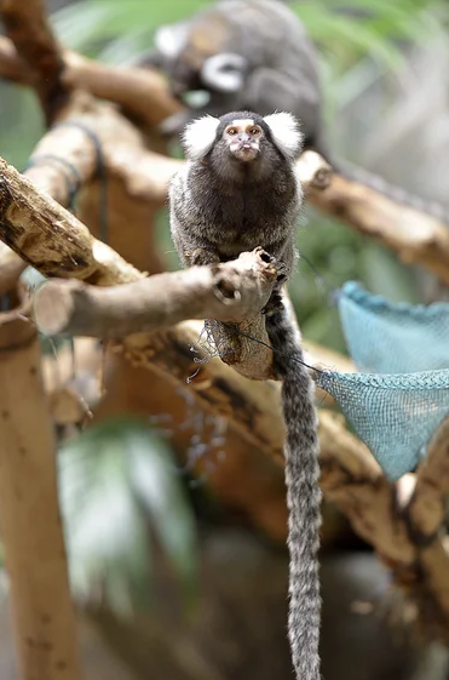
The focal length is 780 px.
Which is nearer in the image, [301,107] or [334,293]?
[334,293]

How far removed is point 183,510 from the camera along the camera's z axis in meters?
2.75

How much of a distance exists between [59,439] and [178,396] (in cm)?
53

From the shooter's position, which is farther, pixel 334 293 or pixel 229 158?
pixel 334 293

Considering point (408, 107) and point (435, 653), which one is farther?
point (408, 107)

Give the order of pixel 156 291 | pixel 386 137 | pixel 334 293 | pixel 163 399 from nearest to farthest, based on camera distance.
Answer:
pixel 156 291
pixel 334 293
pixel 163 399
pixel 386 137

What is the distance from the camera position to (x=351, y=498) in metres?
2.02

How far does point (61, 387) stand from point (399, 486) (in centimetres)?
95

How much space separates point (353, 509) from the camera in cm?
206

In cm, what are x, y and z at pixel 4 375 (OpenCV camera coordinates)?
(-52, 8, 184)

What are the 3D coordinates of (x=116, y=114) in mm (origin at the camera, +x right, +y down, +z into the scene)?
(-392, -820, 2834)

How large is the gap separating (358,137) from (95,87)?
2236 millimetres

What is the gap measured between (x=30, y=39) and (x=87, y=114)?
1.00 feet

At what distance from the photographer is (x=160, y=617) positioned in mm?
3073

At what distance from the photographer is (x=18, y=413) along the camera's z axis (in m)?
1.88

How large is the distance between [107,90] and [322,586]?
2.11 metres

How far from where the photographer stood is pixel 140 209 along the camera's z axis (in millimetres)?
2695

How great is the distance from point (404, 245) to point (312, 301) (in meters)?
0.97

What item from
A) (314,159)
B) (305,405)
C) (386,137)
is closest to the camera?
(305,405)

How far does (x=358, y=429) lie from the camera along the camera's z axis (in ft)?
5.03

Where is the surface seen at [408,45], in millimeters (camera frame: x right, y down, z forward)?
(1125, -1798, 4764)

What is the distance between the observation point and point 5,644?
323 centimetres

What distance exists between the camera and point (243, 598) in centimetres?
317
